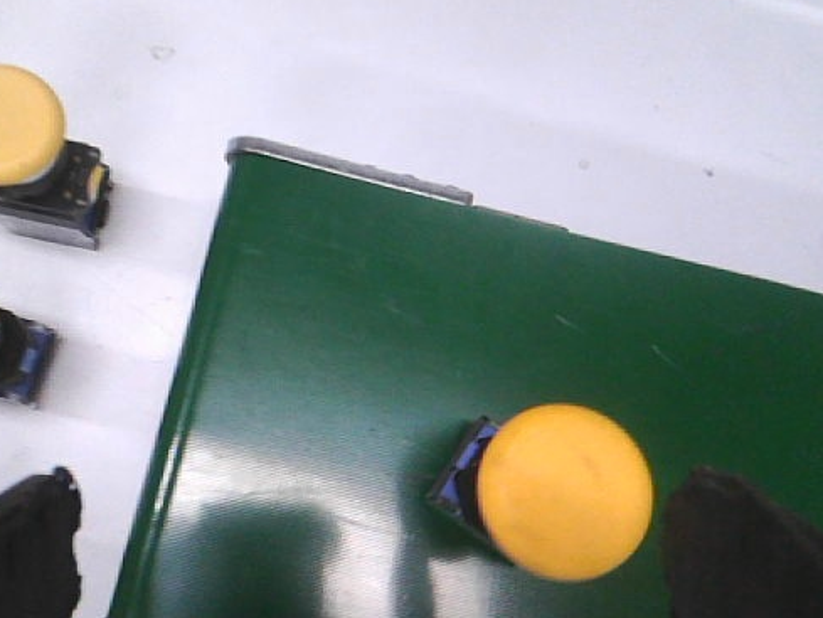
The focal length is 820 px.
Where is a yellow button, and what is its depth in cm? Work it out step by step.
Pixel: (564, 487)
Edges: (565, 404), (565, 580)
Size in pixels = 580 - 404 = 176 px
Actual size ~ 3.8 cm
Depth = focal length * actual size / size in pixels = 820 * 3.8 / 176 = 17.7 cm
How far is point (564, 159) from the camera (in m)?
0.351
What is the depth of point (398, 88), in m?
0.351
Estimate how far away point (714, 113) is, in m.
0.361
